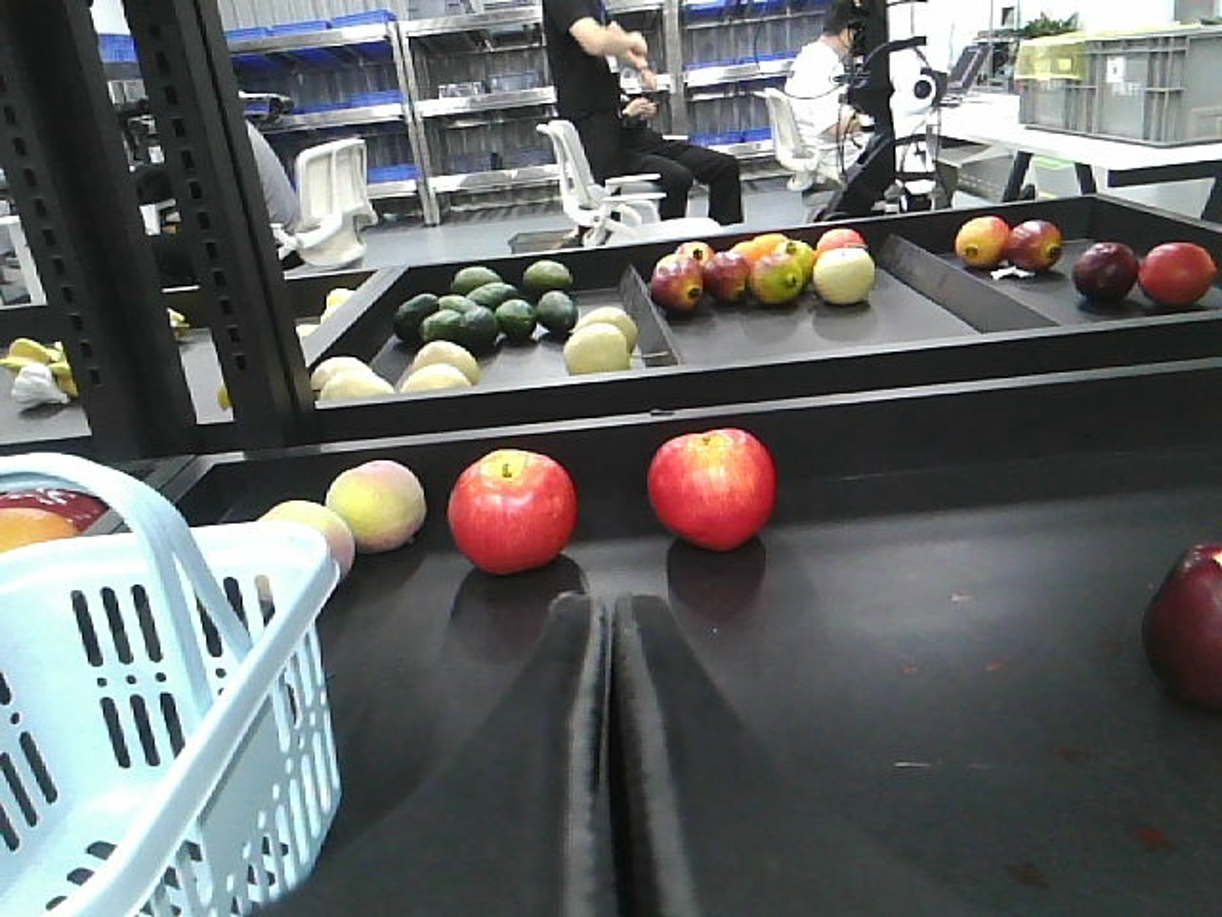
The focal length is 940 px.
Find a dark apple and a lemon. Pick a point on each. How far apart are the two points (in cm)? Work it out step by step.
Dark apple: pixel (711, 478), depth ≈ 68.7 cm
Lemon: pixel (596, 348), depth ≈ 104.1 cm
Gap in the image plane ≈ 15.3 cm
Depth gap = 104.1 - 68.7 = 35.4 cm
Straight-line distance = √(gap in the image plane² + depth gap²) = √(15.3² + 35.4²) = 38.6 cm
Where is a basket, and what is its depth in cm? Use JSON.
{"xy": [172, 782], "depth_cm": 30.7}
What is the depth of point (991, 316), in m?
1.12
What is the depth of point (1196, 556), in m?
0.49
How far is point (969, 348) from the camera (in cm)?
89.2
